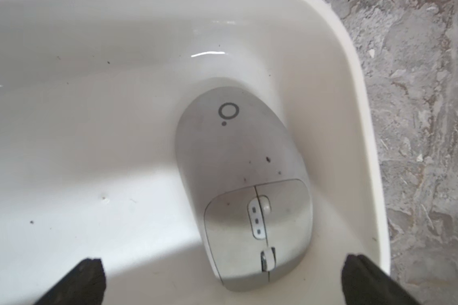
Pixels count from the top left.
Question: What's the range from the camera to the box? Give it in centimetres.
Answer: Approximately 11.0 cm.

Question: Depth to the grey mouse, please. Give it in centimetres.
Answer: Estimated at 12.8 cm.

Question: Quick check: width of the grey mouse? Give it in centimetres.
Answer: I'd put it at 6.1 cm.

